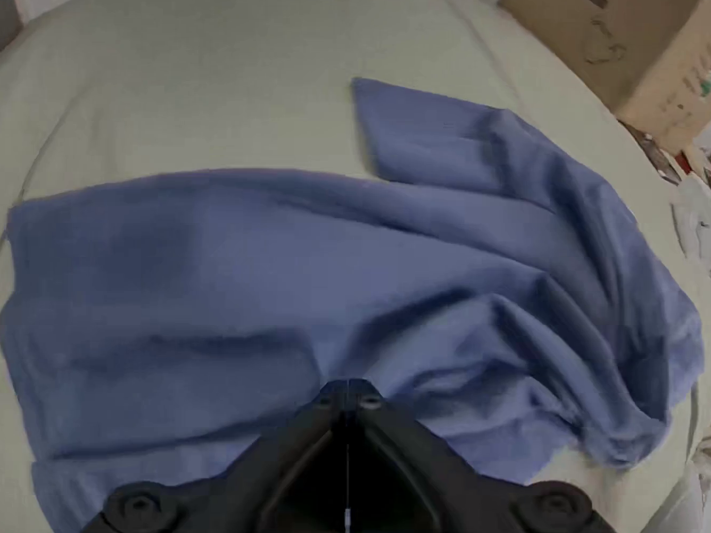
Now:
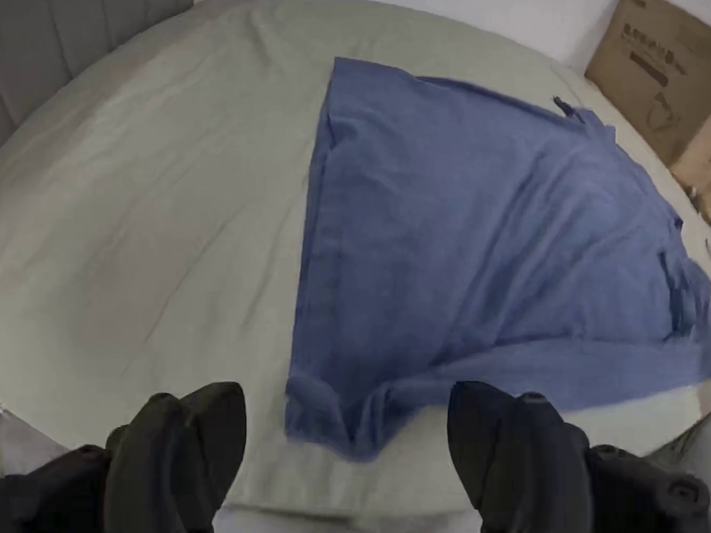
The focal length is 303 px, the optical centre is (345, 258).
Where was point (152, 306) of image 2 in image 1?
out of view
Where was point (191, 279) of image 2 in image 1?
out of view
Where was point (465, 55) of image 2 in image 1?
[279, 4]
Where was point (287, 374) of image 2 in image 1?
moved
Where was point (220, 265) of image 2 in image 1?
out of view
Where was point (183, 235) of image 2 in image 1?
out of view
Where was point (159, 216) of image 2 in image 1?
out of view
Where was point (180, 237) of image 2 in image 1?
out of view
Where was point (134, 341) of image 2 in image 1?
out of view
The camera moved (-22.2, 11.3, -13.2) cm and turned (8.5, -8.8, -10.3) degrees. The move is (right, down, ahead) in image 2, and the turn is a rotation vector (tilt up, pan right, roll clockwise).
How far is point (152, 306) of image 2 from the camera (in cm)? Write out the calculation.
Same point in image 1: out of view, so can't triangulate
Depth by eye ≈ 17.1 cm
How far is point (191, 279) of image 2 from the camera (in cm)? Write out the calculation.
Same point in image 1: out of view, so can't triangulate
Depth by eye ≈ 18.5 cm
